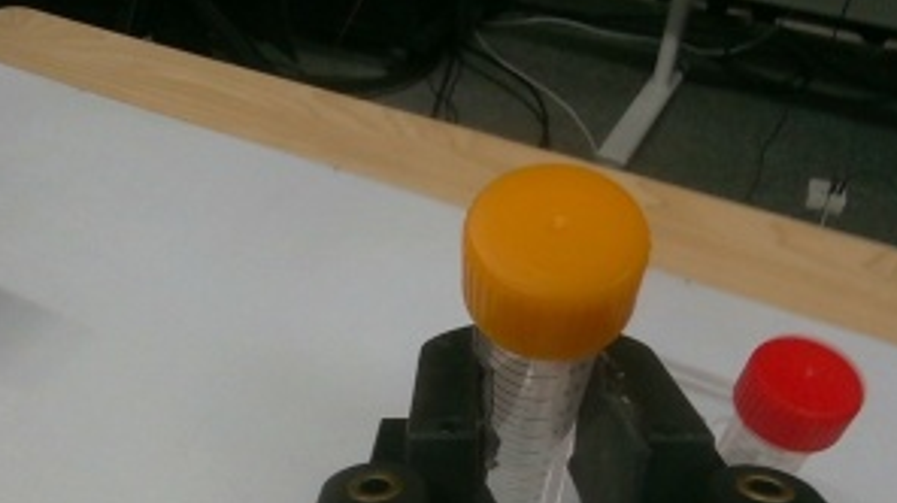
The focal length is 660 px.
Operator: How wide does the orange cap near <556, 262> measure in centimetres?
Robot: 1.6cm
Operator: I'd like the distance from the camera to the orange cap near <556, 262>. [centimetres]
Robot: 5.7cm
Operator: distance camera the red-capped tube near <798, 395>
[centimetres]
Robot: 11.9cm
